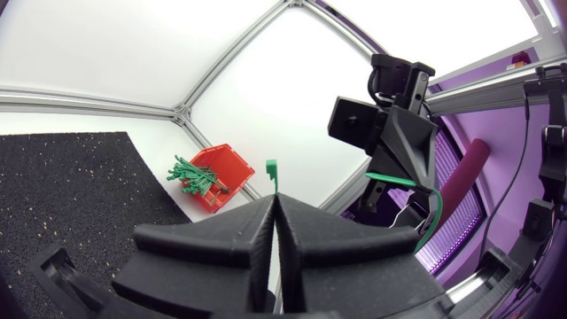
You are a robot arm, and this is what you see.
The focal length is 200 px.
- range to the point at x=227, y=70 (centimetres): 79.6
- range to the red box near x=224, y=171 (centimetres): 69.1
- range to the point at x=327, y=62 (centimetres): 73.5
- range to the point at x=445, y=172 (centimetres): 209.5
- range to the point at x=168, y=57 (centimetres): 53.9
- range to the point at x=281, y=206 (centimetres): 8.2
